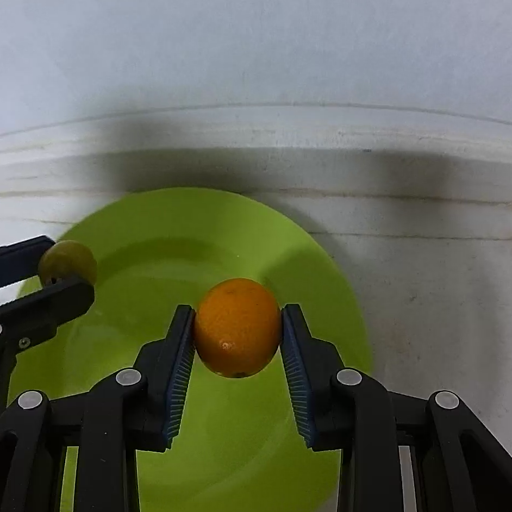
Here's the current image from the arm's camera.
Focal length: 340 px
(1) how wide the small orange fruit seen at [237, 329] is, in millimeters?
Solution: 29
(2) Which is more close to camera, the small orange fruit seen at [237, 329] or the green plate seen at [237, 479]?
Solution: small orange fruit
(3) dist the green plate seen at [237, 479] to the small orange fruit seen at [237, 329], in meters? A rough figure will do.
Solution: 0.10
